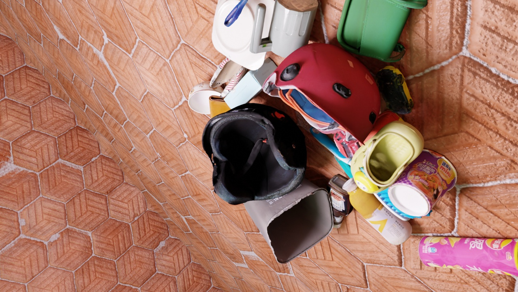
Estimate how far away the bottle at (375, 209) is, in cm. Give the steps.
Opposite edges: (346, 181), (406, 239)
Physical span ≈ 20.1 cm
Span in pixels = √((406 - 346)² + (239 - 181)²) = 83 px
Focal length ≈ 370 px
Distance from the camera = focal length · physical span / span in pixels = 370 · 20.1 / 83 = 89.6 cm
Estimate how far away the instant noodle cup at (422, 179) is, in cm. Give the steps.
Opposite edges: (447, 158), (399, 210)
Physical span ≈ 13.9 cm
Span in pixels = √((447 - 399)² + (210 - 158)²) = 71 px
Distance from the camera = focal length · physical span / span in pixels = 370 · 13.9 / 71 = 72.4 cm
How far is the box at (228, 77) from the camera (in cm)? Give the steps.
Opposite edges: (243, 67), (220, 96)
Physical span ≈ 9.8 cm
Span in pixels = √((243 - 220)² + (96 - 67)²) = 37 px
Distance from the camera = focal length · physical span / span in pixels = 370 · 9.8 / 37 = 98.0 cm
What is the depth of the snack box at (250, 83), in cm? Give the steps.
Opposite edges: (272, 60), (230, 108)
Physical span ≈ 16.0 cm
Span in pixels = √((272 - 230)² + (108 - 60)²) = 64 px
Distance from the camera = focal length · physical span / span in pixels = 370 · 16.0 / 64 = 92.5 cm
